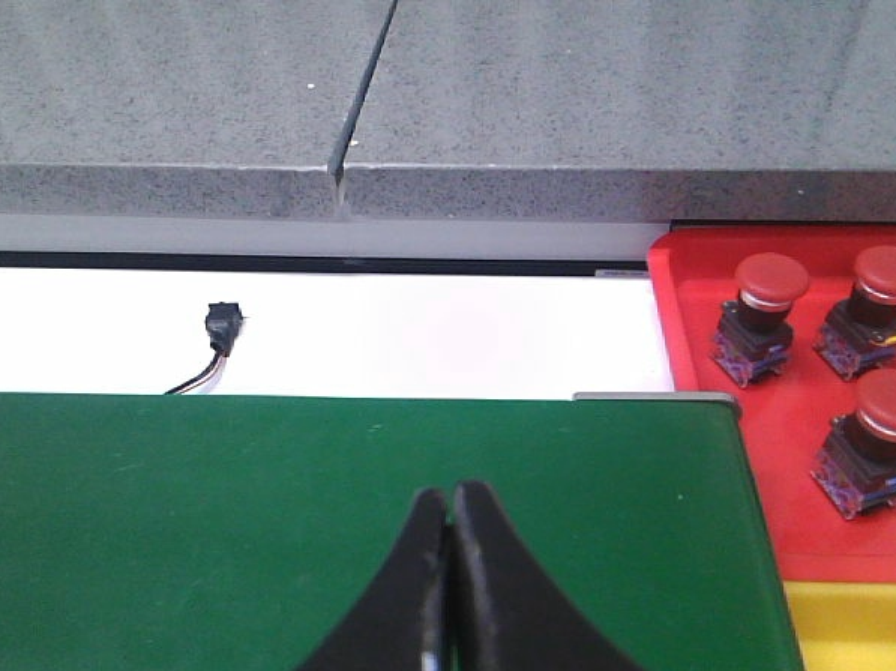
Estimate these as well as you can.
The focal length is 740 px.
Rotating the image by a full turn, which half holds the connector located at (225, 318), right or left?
left

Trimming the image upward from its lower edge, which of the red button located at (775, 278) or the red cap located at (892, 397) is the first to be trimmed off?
the red cap

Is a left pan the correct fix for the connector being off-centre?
yes

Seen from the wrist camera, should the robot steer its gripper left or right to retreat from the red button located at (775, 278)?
left

